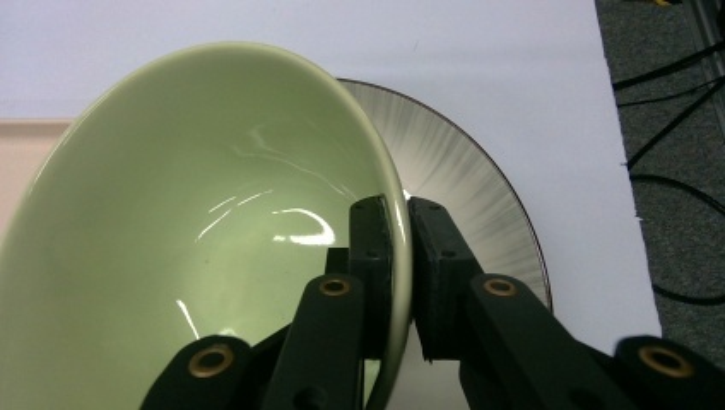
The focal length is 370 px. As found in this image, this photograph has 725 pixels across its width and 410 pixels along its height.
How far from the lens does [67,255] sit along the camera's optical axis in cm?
13.6

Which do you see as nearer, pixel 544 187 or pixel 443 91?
pixel 544 187

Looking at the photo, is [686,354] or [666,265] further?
[666,265]

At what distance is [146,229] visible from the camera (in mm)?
163

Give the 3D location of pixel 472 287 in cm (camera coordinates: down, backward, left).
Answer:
(1.5, -6.9, -2.1)

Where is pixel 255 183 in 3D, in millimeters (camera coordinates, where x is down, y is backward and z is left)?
(-10, -169, 48)

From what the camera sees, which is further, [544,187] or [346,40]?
[346,40]

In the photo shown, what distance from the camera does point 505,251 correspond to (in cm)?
12.9

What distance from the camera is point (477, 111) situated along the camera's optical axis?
0.17 meters

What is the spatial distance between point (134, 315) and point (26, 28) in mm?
219

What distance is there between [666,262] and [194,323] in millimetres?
912

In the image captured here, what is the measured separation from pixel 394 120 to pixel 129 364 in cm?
14.2

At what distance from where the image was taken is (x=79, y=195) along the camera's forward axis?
137mm

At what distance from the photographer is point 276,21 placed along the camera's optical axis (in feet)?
0.69

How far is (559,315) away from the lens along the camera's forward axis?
0.453 feet

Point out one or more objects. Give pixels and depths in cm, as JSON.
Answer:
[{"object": "glossy pale green bowl", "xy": [195, 231], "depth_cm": 17.1}, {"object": "grey plate", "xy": [479, 190], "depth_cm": 13.6}]

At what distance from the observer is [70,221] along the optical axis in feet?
0.45

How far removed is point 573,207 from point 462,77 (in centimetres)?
7.9
